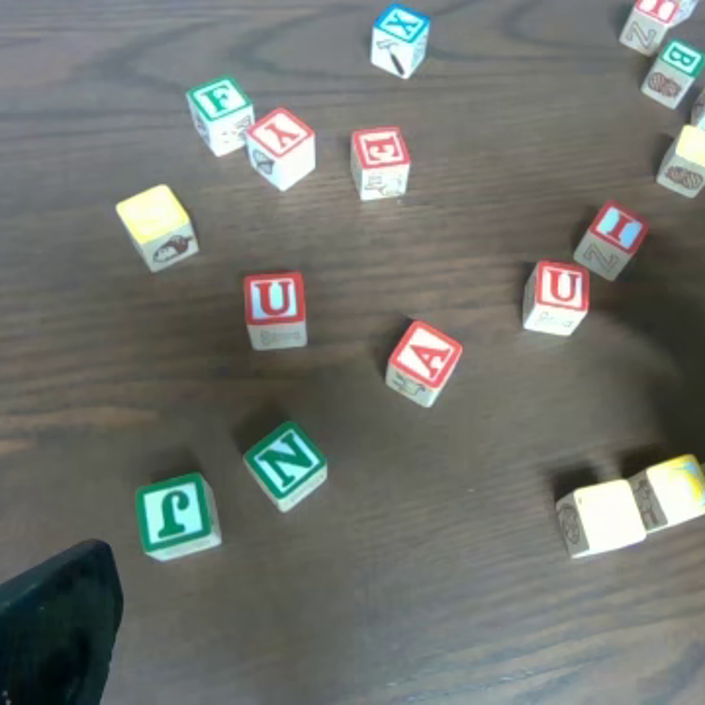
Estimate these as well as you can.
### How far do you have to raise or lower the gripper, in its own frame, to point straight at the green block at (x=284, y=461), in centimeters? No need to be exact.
Down by 10 centimetres

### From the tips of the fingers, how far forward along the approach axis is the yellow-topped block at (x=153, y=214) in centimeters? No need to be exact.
Approx. 27 centimetres

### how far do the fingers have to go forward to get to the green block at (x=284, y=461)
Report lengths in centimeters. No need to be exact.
Approx. 17 centimetres

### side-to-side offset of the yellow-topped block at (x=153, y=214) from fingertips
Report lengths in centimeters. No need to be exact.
Left by 14 centimetres

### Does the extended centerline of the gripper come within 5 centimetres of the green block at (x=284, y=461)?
No

